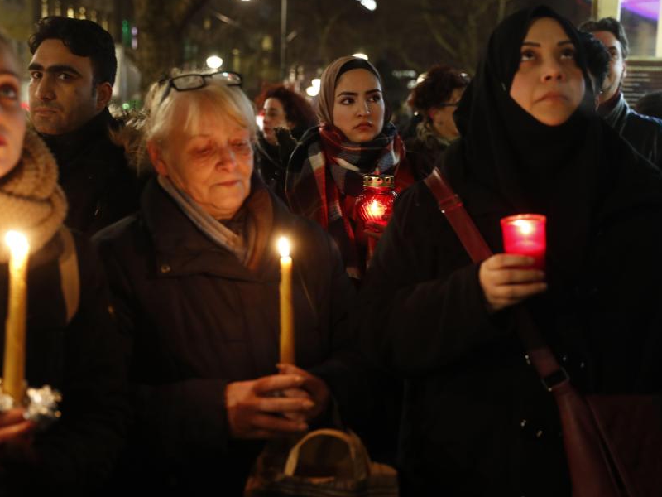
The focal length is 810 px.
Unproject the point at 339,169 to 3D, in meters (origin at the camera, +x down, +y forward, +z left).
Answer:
(-0.50, 5.17, -0.06)

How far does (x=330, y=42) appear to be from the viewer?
47.7 m

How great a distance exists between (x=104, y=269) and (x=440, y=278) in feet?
3.71

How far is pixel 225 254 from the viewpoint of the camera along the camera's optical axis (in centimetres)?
288

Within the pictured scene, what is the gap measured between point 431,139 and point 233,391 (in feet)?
14.2

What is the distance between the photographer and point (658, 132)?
5.31 m

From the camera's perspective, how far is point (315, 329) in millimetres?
2991

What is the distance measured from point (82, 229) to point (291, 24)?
148ft

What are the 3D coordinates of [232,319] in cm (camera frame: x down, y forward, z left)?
(25, 282, 34)

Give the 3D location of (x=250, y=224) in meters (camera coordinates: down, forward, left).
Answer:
(-0.09, 2.99, 0.30)

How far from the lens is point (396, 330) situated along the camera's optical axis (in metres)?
2.72

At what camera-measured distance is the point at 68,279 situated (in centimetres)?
224

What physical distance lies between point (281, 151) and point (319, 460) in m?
4.44

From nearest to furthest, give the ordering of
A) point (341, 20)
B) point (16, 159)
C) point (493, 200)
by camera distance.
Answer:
1. point (16, 159)
2. point (493, 200)
3. point (341, 20)

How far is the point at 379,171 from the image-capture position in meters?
5.12

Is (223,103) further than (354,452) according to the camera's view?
Yes

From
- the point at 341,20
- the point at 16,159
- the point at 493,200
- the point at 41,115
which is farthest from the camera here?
the point at 341,20

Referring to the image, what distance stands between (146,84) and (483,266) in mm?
14820

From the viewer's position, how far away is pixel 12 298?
66.2 inches

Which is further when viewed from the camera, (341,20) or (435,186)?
(341,20)

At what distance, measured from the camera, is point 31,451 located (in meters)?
1.89

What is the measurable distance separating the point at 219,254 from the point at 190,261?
0.11 meters
